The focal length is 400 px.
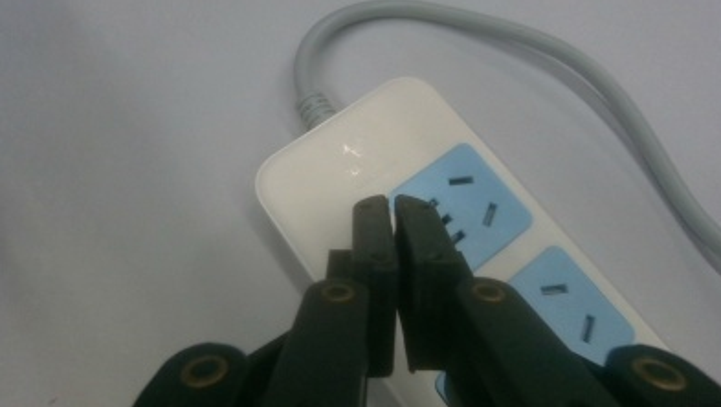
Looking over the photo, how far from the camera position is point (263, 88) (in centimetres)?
16.9

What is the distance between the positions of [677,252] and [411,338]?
13.6 centimetres

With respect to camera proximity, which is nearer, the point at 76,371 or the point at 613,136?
the point at 76,371

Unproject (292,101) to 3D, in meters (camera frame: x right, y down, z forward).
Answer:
(-0.029, -0.043, 0.168)

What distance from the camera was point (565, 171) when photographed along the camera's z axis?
16.2 centimetres

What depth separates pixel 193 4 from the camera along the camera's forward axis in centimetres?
18.0

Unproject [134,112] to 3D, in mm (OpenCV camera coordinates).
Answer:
(-94, -38, 163)

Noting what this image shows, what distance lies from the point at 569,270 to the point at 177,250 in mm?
134

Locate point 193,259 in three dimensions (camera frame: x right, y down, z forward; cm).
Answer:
(-6.2, 2.1, 14.7)

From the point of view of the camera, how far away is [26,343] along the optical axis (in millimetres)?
136

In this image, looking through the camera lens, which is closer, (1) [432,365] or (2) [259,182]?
(1) [432,365]

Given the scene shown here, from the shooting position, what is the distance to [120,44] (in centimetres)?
17.3

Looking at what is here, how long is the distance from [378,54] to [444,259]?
127mm

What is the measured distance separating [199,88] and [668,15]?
218mm

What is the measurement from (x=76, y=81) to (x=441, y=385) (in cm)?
18.5

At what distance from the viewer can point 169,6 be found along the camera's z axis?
0.180 m

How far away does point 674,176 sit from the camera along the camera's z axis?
15.7 cm

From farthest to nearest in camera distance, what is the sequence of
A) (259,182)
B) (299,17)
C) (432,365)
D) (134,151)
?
(299,17) > (134,151) > (259,182) > (432,365)

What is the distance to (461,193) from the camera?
0.414ft

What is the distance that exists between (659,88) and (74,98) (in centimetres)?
25.2

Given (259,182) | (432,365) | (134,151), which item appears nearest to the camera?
(432,365)

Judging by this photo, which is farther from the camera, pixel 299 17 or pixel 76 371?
pixel 299 17

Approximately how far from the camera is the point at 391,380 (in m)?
0.108
